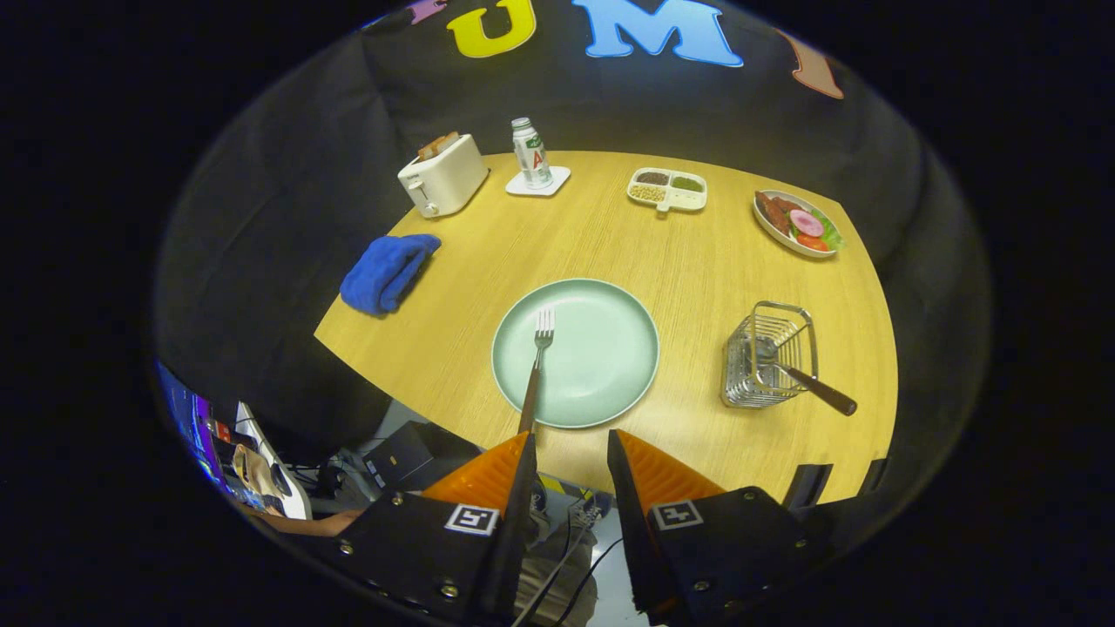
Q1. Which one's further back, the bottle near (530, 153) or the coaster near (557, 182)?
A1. The coaster is deeper.

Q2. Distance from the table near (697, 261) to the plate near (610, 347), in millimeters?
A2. Best guess: 217 millimeters.

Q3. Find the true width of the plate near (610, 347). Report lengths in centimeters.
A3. I'd put it at 20.4 centimeters.

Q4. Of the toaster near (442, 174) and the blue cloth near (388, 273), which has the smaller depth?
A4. The blue cloth is in front.

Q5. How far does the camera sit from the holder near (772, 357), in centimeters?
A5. The holder near (772, 357) sits about 27.4 centimeters away.

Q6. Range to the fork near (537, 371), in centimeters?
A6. It's 32.2 centimeters away.

